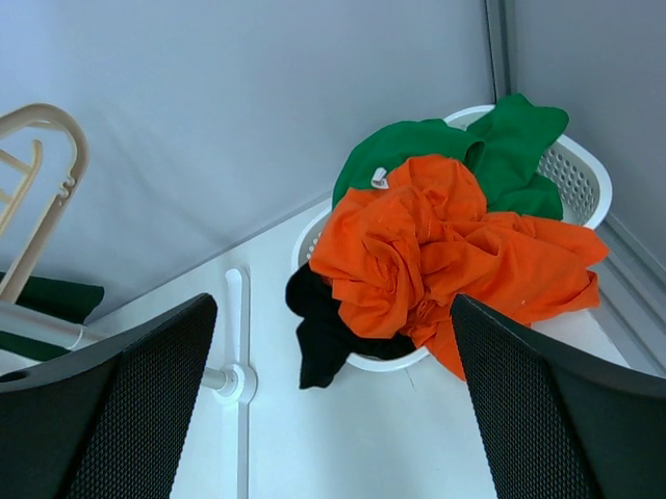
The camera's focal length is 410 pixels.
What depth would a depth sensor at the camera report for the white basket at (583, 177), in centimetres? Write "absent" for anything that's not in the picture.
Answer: 45.3 cm, roughly.
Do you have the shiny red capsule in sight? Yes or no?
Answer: No
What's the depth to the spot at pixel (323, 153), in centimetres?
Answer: It's about 63.9 cm away.
